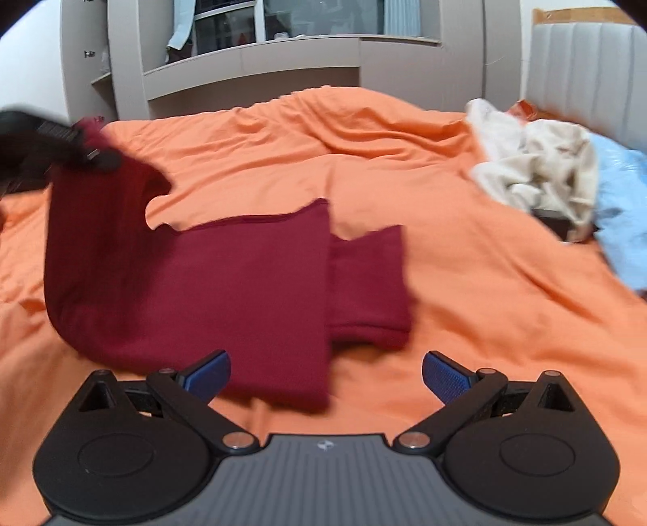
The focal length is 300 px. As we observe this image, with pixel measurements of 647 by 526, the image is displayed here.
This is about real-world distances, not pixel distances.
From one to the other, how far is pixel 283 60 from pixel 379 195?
1.508 m

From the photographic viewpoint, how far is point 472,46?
1.173 meters

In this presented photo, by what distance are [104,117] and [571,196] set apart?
2655 millimetres

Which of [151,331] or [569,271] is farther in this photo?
[569,271]

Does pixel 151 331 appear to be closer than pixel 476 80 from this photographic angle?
Yes

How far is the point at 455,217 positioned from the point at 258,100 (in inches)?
69.71

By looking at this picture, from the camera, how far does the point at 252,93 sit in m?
1.568

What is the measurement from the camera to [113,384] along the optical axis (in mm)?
67

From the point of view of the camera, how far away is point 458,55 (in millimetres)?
1227

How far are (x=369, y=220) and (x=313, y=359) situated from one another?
20.9 cm

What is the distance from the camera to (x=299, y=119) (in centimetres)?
73.3

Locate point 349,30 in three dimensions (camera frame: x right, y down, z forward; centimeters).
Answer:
(17.6, -207.3, 183.3)

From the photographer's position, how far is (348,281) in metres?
0.272

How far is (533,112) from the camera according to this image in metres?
0.867

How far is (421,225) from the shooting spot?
0.314 m

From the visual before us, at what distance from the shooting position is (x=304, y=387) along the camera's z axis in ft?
0.570

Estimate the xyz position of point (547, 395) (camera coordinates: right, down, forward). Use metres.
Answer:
(0.069, 0.036, 0.070)

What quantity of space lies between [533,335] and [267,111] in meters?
0.863

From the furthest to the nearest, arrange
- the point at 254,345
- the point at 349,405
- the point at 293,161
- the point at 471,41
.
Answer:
the point at 471,41 → the point at 293,161 → the point at 254,345 → the point at 349,405

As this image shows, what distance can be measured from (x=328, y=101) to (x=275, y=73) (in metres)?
1.112

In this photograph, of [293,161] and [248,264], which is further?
[293,161]

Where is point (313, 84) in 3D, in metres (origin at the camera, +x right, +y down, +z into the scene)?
(-0.085, -1.169, 1.512)

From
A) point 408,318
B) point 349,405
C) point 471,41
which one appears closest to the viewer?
point 349,405
